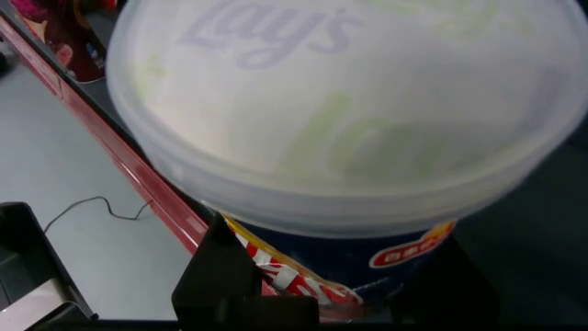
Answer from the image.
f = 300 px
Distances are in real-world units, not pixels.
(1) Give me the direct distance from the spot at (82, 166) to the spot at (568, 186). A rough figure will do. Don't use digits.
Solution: Six feet
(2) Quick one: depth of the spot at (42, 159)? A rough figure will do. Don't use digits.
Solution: Five feet
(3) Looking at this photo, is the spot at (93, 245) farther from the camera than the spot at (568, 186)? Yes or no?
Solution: Yes
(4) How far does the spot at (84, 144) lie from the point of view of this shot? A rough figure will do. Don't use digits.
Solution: Five feet
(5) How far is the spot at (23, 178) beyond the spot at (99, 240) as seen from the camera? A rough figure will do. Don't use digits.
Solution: One foot
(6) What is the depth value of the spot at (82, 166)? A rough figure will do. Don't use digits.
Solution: Five feet
